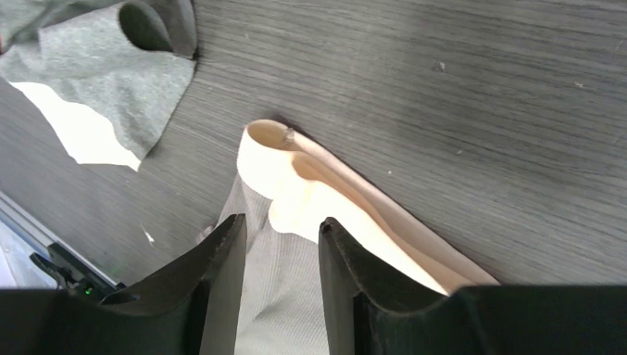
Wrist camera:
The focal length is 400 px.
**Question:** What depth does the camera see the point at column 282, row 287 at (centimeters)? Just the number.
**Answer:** 23.8

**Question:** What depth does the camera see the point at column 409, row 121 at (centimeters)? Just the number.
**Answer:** 17.1

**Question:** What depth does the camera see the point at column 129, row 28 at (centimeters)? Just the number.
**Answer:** 18.6

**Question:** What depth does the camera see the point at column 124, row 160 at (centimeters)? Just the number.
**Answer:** 28.6

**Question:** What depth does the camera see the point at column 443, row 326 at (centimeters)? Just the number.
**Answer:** 4.1

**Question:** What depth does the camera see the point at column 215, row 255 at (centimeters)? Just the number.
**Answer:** 9.9

